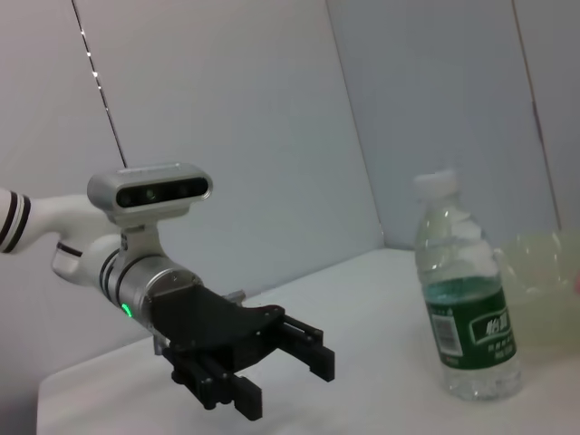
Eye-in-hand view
The longest measurement of the bottle is around 0.179 meters.
For the bottle, the width is 0.059 meters.
